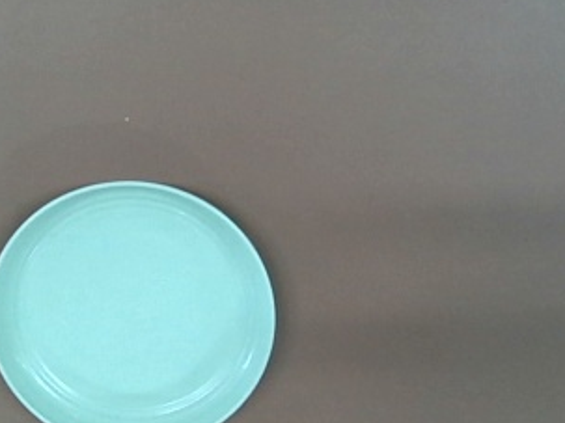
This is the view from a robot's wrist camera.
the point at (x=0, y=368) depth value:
48 centimeters
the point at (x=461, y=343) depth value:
54 centimeters
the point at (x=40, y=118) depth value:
47 centimeters
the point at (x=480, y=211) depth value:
52 centimeters
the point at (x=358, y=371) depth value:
54 centimeters
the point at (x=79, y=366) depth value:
51 centimeters
